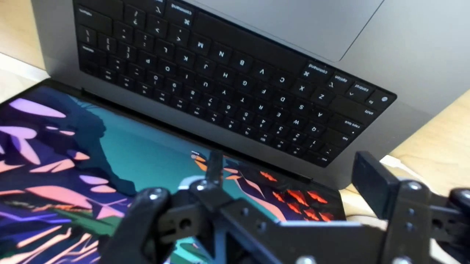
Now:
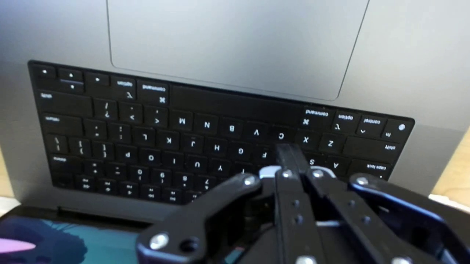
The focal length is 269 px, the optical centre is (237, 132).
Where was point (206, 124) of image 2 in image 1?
[221, 53]
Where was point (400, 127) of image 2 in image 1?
[383, 99]
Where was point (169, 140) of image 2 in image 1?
[185, 58]
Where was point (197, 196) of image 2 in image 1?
[199, 109]
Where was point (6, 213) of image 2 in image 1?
[39, 82]
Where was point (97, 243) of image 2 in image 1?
[113, 125]
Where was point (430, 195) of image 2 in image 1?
[386, 156]
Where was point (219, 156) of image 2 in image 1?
[226, 82]
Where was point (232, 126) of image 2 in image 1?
[242, 60]
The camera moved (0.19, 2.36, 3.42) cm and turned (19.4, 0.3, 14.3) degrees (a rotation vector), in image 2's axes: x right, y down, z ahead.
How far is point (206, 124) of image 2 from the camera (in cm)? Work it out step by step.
Match in image 1: (221, 53)
Lens distortion: small
Without the rotation = (221, 53) rotated by (-19.4, -0.3, -14.3) degrees = (213, 152)
Disparity in y = 152 - 124 = 28 px
Pixels from centre = 152 - 132 = 20 px
Depth = (focal length * move down - pixels from centre * move ahead) / disparity = (269 * 2.36 - 20 * 3.42) / 28 = (634.84 - 68.4) / 28 = 566.44 / 28 = 20.2 cm
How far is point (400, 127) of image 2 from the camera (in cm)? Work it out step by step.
Match in image 1: (383, 99)
Lens distortion: small
Without the rotation = (383, 99) rotated by (-19.4, -0.3, -14.3) degrees = (379, 155)
Disparity in y = 155 - 127 = 28 px
Pixels from centre = 155 - 132 = 23 px
Depth = (focal length * move down - pixels from centre * move ahead) / disparity = (269 * 2.36 - 23 * 3.42) / 28 = (634.84 - 78.66) / 28 = 556.18 / 28 = 19.9 cm
